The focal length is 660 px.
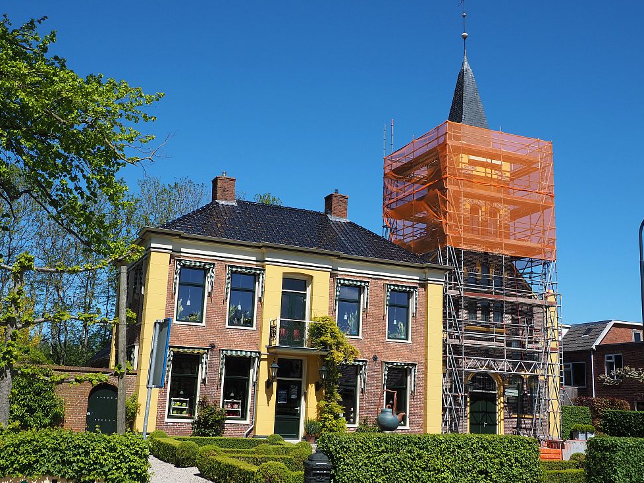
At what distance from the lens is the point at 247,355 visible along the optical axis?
2498cm

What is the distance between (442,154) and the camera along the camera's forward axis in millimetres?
34071

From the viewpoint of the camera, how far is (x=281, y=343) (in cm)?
2522

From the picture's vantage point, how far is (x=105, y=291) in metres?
41.0

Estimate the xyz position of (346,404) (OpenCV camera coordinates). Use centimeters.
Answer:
(97, 659, 2657)

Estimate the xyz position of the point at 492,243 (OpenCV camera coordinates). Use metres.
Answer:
(8.70, 0.08, 33.46)

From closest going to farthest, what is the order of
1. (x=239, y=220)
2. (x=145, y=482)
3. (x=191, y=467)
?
1. (x=145, y=482)
2. (x=191, y=467)
3. (x=239, y=220)

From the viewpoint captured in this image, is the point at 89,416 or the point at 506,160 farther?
the point at 506,160

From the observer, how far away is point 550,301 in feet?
117

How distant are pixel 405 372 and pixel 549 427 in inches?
376

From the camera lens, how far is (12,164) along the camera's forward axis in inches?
699

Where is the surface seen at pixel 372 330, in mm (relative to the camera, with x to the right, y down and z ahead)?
(2105, 3727, 27430)

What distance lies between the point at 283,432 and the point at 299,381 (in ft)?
6.62

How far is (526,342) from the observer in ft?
107

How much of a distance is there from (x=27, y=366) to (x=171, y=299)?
35.6 ft

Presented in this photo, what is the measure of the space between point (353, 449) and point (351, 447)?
63 mm

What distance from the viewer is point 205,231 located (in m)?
25.9

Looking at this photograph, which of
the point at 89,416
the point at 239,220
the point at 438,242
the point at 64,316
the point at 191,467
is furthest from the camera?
the point at 438,242

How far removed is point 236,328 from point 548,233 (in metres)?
18.4

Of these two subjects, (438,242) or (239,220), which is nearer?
(239,220)

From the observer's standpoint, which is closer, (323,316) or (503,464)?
(503,464)

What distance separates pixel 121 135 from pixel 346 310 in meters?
13.2

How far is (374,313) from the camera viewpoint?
2763 centimetres
